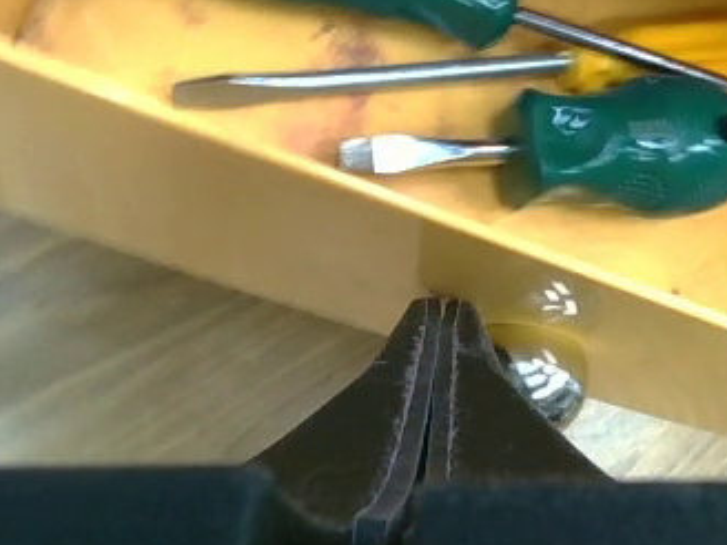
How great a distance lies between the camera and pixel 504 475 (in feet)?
0.26

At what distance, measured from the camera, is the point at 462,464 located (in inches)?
3.22

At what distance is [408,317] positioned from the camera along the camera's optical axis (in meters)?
0.14

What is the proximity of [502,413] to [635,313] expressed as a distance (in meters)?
0.06

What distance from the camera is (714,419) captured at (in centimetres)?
20.3

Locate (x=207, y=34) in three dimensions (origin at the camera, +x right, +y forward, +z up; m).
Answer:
(-0.033, 0.191, 0.052)

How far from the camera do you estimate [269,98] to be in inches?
7.49

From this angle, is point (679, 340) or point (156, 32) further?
point (156, 32)

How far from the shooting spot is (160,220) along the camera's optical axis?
15.9cm

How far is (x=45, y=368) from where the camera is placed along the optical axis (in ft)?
0.85

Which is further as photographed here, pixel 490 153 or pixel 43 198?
pixel 490 153

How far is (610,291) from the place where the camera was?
133 millimetres

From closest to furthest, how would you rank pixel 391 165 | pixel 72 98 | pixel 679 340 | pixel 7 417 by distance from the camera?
pixel 72 98 < pixel 679 340 < pixel 391 165 < pixel 7 417

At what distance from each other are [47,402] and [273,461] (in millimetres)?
193

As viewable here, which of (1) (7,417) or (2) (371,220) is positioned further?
(1) (7,417)

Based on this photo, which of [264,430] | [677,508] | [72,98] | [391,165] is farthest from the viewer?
[264,430]

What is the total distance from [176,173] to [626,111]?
10.7cm

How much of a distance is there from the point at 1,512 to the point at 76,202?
13.4 cm

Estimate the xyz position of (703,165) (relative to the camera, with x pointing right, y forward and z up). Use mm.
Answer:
(79, 193, 25)

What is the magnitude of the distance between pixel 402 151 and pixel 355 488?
0.394ft

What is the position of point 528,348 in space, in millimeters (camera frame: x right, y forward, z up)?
(31, 164, -14)

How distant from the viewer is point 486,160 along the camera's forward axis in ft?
0.64

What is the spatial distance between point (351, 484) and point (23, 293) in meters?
0.21
